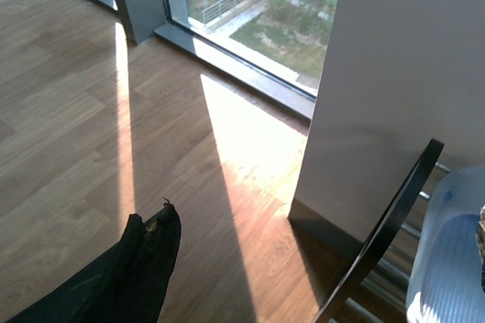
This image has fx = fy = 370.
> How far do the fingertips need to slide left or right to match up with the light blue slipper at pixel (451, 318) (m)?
0.145m to the right.
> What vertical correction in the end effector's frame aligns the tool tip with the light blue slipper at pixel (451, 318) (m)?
0.255m down.
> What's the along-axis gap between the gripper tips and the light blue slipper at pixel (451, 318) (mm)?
Around 140mm.
